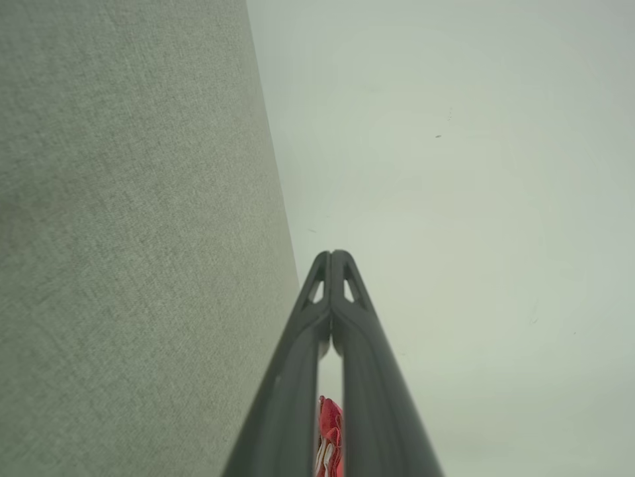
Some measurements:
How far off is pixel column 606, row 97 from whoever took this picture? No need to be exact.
414 millimetres.

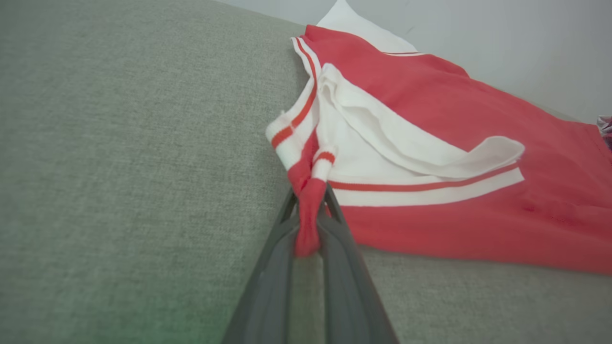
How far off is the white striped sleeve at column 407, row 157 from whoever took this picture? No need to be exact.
144 millimetres.

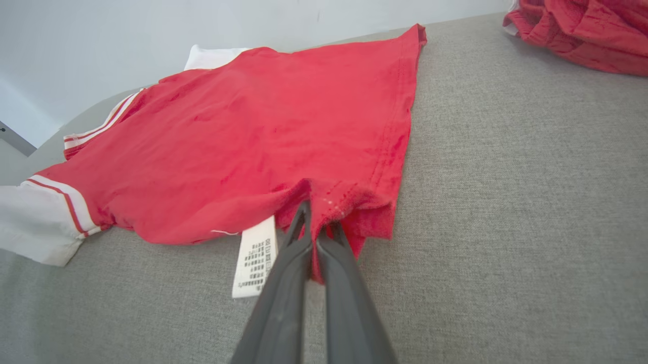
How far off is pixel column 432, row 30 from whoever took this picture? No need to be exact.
318 millimetres.

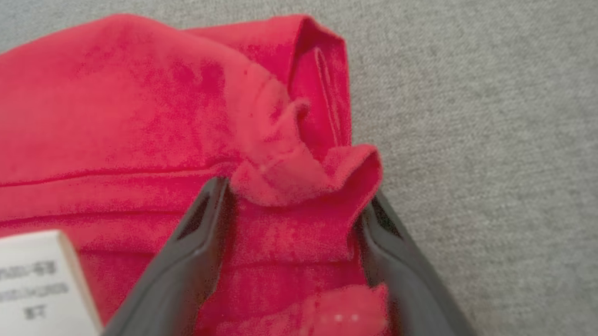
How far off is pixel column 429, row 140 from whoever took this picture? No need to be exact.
103 millimetres.

